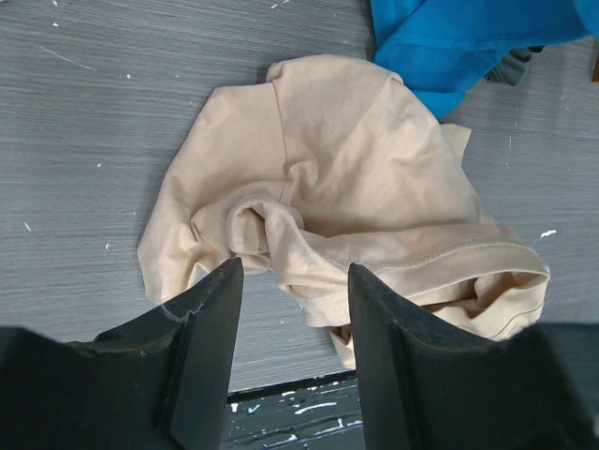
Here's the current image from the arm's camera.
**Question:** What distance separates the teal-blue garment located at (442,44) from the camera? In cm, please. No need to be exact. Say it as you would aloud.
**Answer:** thirty-three centimetres

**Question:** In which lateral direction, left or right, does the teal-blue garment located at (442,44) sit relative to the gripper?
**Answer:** right

